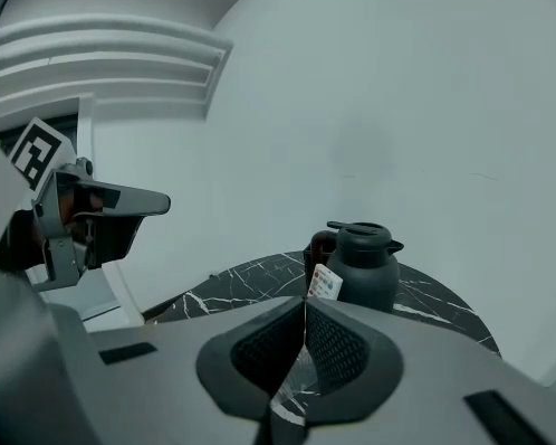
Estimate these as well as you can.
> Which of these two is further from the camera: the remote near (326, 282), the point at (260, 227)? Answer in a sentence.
Ranking the remote near (326, 282) and the point at (260, 227) by depth, the farther comes out as the point at (260, 227).
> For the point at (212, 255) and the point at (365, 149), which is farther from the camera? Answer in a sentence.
Comparing how far the point at (212, 255) and the point at (365, 149) are from the camera, the farther is the point at (212, 255).
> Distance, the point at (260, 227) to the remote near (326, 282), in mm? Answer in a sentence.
The 3D distance between the point at (260, 227) and the remote near (326, 282) comes to 879 millimetres.
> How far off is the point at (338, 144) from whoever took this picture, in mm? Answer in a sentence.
Looking through the camera, the point at (338, 144) is about 564 millimetres away.
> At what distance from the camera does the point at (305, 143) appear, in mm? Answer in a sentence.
The distance from the camera to the point at (305, 143) is 672 millimetres.
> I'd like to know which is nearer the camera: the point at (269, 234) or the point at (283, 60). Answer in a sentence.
Comparing how far the point at (269, 234) and the point at (283, 60) are from the camera, the nearer is the point at (283, 60).
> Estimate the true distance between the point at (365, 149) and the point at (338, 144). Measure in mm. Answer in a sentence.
The vector from the point at (365, 149) to the point at (338, 144) has a length of 107 millimetres.
